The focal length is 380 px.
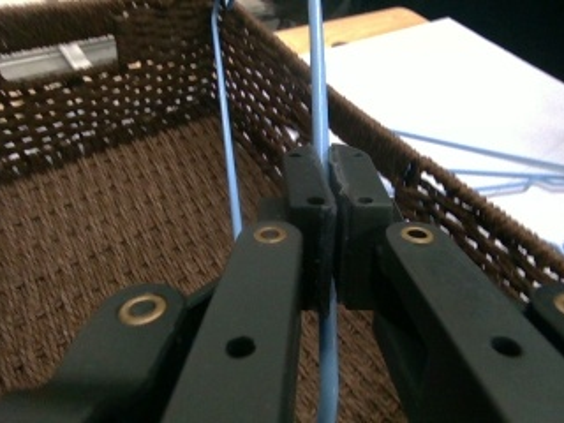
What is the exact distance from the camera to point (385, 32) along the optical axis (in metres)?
0.643

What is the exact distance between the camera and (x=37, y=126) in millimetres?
301

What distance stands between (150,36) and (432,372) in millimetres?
326

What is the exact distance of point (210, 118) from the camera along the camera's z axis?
1.259 feet

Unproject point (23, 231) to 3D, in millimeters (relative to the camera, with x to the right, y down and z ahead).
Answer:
(-180, 14, 273)

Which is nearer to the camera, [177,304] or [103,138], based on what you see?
[177,304]

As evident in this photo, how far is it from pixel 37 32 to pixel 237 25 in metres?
0.140

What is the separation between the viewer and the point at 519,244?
0.629 ft

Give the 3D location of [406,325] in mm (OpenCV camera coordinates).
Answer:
(26, 24, 79)

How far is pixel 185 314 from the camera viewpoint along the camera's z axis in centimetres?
6.6

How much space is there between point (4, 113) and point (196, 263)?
6.89 inches

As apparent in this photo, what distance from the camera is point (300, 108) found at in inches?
11.23

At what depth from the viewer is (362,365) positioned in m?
0.247

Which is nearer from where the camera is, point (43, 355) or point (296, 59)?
point (43, 355)

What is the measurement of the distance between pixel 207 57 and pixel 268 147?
108 millimetres

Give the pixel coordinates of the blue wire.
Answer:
(316, 106)

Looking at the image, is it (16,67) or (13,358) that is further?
(16,67)

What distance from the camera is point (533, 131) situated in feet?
1.571
